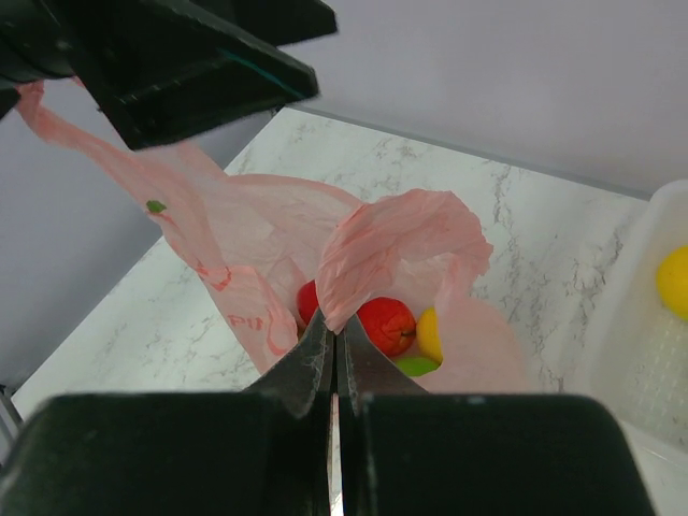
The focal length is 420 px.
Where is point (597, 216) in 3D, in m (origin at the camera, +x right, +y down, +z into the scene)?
(0.319, -0.053, 0.520)

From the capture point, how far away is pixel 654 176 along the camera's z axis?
1.666 feet

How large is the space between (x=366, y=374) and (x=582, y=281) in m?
0.48

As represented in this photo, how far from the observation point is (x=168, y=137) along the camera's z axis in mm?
187

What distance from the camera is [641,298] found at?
40.7 centimetres

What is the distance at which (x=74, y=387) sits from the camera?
0.63m

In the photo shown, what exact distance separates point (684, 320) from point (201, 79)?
0.50 meters

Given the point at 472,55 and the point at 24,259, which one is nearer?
the point at 472,55

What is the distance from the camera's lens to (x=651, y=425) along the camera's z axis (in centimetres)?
38.8

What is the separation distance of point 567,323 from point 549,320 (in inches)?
0.69

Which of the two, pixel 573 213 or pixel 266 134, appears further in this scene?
pixel 266 134

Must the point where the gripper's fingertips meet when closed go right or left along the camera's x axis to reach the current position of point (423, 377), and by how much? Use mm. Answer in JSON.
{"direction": "right", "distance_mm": 85}

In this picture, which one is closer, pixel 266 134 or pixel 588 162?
pixel 588 162

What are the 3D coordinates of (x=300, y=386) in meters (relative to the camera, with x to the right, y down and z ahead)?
(-0.008, 0.025, 0.081)

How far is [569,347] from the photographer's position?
449 millimetres

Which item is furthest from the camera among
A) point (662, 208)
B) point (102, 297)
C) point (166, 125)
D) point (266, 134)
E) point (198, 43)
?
point (266, 134)

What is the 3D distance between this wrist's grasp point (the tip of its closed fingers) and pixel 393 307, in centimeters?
32.7

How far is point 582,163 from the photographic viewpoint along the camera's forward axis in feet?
1.83

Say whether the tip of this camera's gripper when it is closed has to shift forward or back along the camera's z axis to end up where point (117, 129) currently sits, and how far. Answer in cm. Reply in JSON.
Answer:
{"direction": "forward", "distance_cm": 3.1}

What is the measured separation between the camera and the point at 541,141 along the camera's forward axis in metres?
0.57

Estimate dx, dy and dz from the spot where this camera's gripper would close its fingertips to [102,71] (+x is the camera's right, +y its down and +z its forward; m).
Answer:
(-0.093, -0.095, 0.015)

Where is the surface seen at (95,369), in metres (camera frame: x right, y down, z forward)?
(-0.377, 0.169, 0.636)

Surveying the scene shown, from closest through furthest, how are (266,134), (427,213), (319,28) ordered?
(427,213) < (319,28) < (266,134)

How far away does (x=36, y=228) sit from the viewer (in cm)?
65.2

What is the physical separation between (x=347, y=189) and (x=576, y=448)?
2.164ft

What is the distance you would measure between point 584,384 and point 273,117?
2.557 feet

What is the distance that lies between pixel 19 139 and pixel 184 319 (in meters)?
0.35
